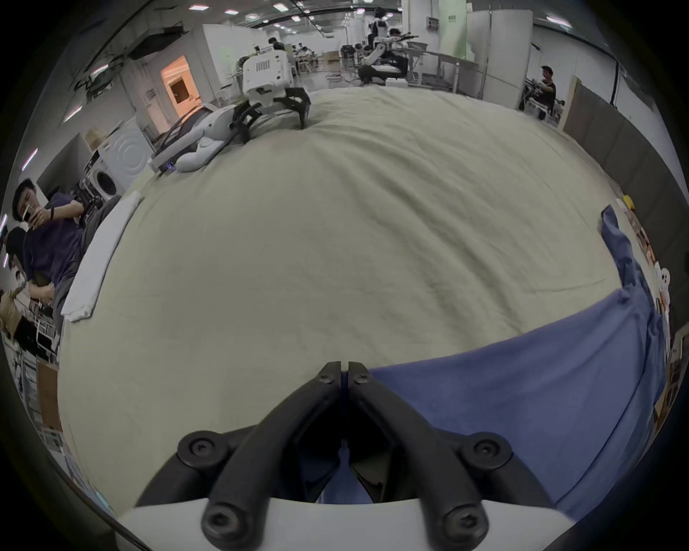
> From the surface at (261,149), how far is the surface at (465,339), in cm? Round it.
41
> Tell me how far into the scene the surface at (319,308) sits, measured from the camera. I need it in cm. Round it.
15
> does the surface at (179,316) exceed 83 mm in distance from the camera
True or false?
True.
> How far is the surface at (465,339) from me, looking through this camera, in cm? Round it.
13
